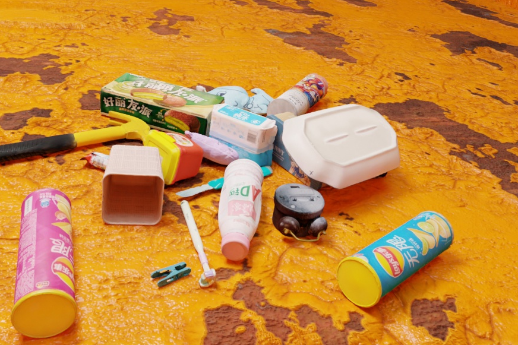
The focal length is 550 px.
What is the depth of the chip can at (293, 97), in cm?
127.0
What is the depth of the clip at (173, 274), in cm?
74.5
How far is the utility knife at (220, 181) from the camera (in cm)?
96.9
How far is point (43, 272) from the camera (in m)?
0.666
